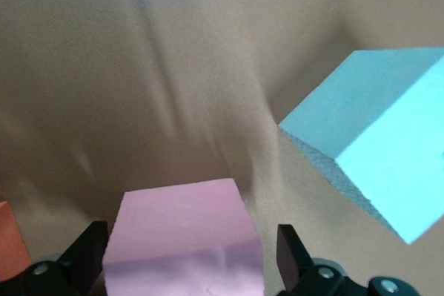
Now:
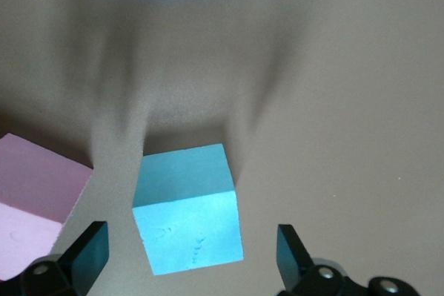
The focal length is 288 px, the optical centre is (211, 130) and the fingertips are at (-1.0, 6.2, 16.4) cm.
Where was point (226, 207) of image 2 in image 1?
out of view
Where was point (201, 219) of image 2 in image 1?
[429, 120]
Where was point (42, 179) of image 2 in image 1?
[195, 211]
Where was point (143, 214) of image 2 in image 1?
[352, 160]
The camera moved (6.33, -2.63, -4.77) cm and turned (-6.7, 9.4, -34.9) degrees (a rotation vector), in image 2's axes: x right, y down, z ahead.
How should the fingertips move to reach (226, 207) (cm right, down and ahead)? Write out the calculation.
Match in image 1: out of view, so can't triangulate
Depth ≈ 16.9 cm
Right of the camera = (x - centre x) × depth / focal length = (226 - 211) × 16.9 / 288 = 0.9 cm
Down from the camera = (y - centre y) × depth / focal length = (207 - 130) × 16.9 / 288 = 4.5 cm
From the fingertips = (right, down, depth) - fingertips = (0.9, 4.5, 16.9) - (-1.0, 6.2, 16.4) = (1.9, -1.7, 0.5) cm
If I closed now, would that point be between the fingertips? maybe
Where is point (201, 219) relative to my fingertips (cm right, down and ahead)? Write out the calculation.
Match in image 1: (429, 120)
Lens distortion: small
With the camera's turn undone = (429, 120) rotated by (6.7, -9.4, 34.9) degrees = (343, 191)
Parallax in x = 343 - 201 = 142 px
Pixels from centre = 343 - 211 = 132 px
Depth = (focal length × move right - pixels from centre × move ahead) / parallax = (288 × 6.33 - 132 × (-4.77)) / 142 = (1823.04 - (-629.64)) / 142 = 2452.68 / 142 = 17.3 cm
Right of the camera = (x - centre x) × depth / focal length = (201 - 211) × 17.3 / 288 = -0.6 cm
Down from the camera = (y - centre y) × depth / focal length = (219 - 130) × 17.3 / 288 = 5.3 cm
From the fingertips = (right, down, depth) - fingertips = (-0.6, 5.3, 17.3) - (-1.0, 6.2, 16.4) = (0.4, -0.9, 0.9) cm
If I closed now, would that point be between the fingertips? maybe
